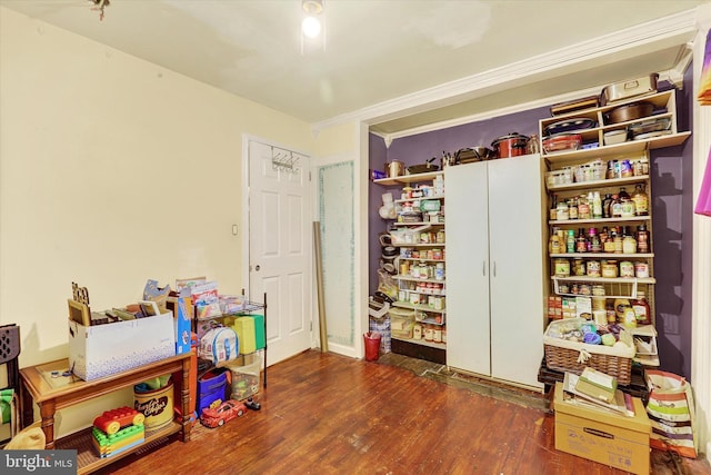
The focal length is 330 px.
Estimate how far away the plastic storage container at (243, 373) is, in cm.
269.1
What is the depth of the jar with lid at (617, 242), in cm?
262.3
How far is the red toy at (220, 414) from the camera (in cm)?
232.6
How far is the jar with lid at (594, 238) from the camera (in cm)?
273.6
